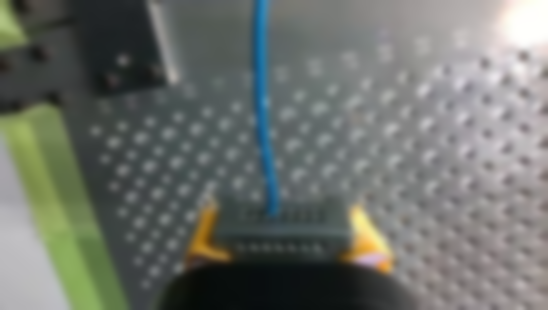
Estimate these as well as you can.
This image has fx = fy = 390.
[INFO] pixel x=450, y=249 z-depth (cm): 25.2
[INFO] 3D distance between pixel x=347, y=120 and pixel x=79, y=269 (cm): 23.3
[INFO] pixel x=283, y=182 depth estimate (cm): 25.4
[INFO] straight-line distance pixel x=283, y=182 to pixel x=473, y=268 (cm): 13.7
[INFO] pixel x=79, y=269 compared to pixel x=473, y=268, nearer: pixel x=473, y=268
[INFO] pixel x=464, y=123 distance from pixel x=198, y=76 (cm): 16.1
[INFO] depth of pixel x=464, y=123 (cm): 22.6
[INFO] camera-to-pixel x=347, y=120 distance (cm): 23.5
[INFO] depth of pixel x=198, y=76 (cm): 24.1
